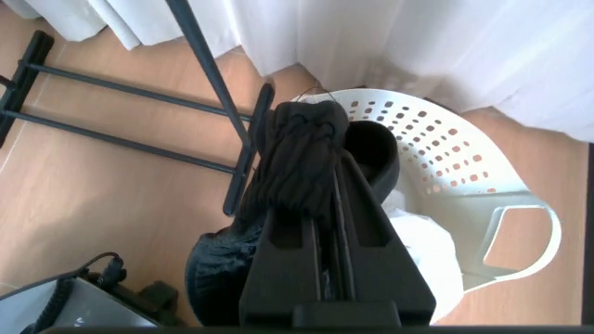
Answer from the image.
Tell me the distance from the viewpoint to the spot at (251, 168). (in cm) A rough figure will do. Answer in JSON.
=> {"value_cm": 87}
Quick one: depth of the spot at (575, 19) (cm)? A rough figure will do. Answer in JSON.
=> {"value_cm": 51}
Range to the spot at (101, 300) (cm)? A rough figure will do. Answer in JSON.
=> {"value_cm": 57}
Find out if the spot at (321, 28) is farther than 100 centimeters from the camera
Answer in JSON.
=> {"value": false}
